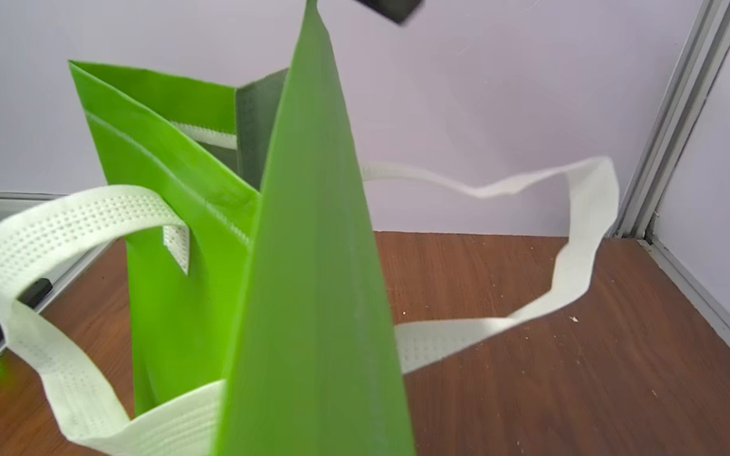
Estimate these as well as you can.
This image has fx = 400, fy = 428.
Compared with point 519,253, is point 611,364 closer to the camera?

Yes.

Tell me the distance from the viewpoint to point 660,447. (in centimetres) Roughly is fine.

31 cm.

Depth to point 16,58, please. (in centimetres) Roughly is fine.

56 cm.

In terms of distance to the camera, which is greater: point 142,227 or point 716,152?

Point 716,152.

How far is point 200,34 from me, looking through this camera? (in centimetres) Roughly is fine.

52 cm.

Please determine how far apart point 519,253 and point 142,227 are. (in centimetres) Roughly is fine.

50 cm.

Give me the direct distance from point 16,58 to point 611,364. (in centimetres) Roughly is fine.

82 cm.

